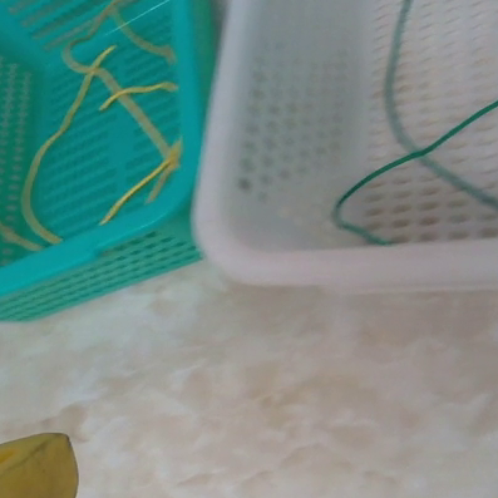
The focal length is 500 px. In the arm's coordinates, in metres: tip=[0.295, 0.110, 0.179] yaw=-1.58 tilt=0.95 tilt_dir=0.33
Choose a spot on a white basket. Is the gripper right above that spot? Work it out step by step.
White basket: at (417, 260)
Going straight down, the gripper lands at: (439, 477)
Error right in the image: about 0.017 m (as if seen from straight overhead; perspective puts the point's pixel left of the landing spot)
Error up in the image: about 0.065 m
Image right, in the arm's axes = (cos(yaw), sin(yaw)) = (cos(-1.58), sin(-1.58)) = (-0.009, -1.000)
Image up, in the arm's axes = (-sin(yaw), cos(yaw)) = (1.000, -0.009)
Move = error right * image right + error up * image up = 0.017 * (-0.009, -1.000) + 0.065 * (1.000, -0.009) = (0.065, -0.018) m
Target = tip + move = (0.295, 0.110) + (0.065, -0.018) = (0.360, 0.092) m
Length of the move = sqrt(0.065^2 + (-0.018)^2) = 0.067 m
Lined up (within 0.02 m)? 0.067 >= 0.02, so no
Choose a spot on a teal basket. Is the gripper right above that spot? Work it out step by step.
Teal basket: at (40, 279)
Going straight down, the gripper lands at: (439, 477)
Error right in the image: about -0.171 m
Error up in the image: about 0.093 m
Image right, in the arm's axes = (cos(yaw), sin(yaw)) = (cos(-1.58), sin(-1.58)) = (-0.009, -1.000)
Image up, in the arm's axes = (-sin(yaw), cos(yaw)) = (1.000, -0.009)
Move = error right * image right + error up * image up = -0.171 * (-0.009, -1.000) + 0.093 * (1.000, -0.009) = (0.095, 0.170) m
Target = tip + move = (0.295, 0.110) + (0.095, 0.170) = (0.390, 0.280) m
Length of the move = sqrt(0.095^2 + 0.170^2) = 0.195 m
Lined up (within 0.02 m)? 0.195 >= 0.02, so no
